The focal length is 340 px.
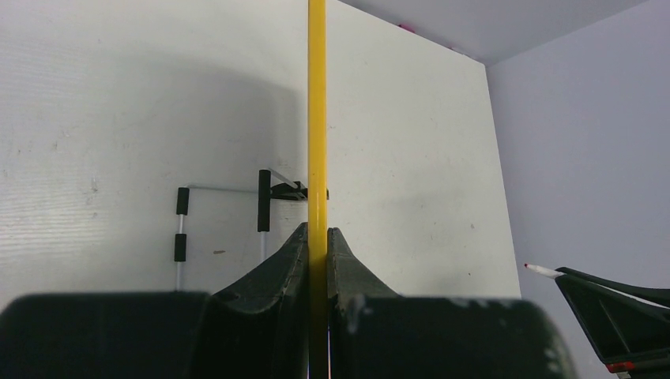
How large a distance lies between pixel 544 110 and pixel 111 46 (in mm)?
841

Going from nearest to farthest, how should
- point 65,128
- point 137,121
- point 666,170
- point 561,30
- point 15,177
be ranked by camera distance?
point 15,177
point 65,128
point 137,121
point 666,170
point 561,30

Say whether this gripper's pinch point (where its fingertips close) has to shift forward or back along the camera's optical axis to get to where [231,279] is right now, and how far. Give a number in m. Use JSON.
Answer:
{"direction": "forward", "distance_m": 0.209}

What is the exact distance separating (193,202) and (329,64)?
0.283 m

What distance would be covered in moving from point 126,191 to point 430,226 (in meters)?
0.470

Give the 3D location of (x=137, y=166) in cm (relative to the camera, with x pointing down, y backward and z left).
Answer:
(-2.5, -31.7, 18.2)

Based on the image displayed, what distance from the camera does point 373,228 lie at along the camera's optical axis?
0.509 m

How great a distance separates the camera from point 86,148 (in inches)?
11.50

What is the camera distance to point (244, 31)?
1.343 feet

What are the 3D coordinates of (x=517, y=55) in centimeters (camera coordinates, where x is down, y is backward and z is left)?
(-33.5, -82.1, -44.8)

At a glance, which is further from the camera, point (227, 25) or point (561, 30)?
point (561, 30)

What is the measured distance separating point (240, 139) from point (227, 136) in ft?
0.049

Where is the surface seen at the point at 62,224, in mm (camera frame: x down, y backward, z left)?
(25, -275, 221)

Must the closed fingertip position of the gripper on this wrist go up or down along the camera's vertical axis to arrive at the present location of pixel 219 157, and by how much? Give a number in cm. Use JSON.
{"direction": "up", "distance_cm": 5.6}

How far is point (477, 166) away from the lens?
2.445 ft

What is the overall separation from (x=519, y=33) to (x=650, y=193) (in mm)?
409

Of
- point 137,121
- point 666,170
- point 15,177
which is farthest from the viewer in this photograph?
point 666,170

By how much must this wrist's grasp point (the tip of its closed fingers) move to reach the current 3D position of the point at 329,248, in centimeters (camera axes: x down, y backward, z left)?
(0.1, 3.7, -0.4)

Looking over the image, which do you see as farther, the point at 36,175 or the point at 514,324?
the point at 36,175

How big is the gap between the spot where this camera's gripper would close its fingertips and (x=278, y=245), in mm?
263

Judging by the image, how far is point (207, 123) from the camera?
36.5 cm

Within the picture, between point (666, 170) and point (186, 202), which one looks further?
point (666, 170)

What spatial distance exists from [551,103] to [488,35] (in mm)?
222

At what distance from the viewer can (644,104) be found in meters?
0.656

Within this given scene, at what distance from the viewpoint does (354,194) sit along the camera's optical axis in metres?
0.493

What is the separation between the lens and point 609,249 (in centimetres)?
70.5

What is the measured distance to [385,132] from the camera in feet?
1.822
